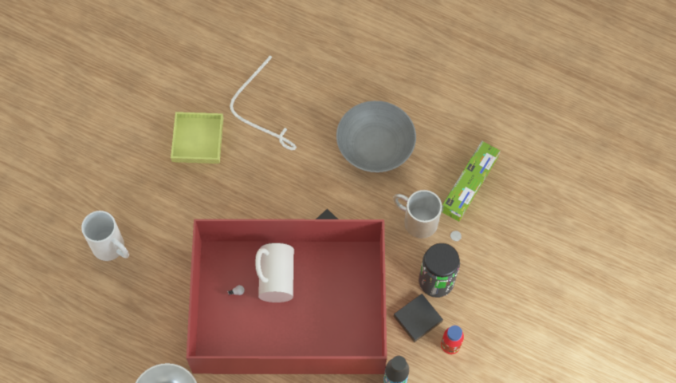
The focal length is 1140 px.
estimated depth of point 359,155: 8.5 ft
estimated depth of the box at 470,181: 8.3 ft
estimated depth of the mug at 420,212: 8.3 ft
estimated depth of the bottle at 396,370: 7.4 ft
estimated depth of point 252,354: 7.9 ft
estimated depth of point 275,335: 7.9 ft
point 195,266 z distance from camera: 7.9 ft
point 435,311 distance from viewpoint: 8.0 ft
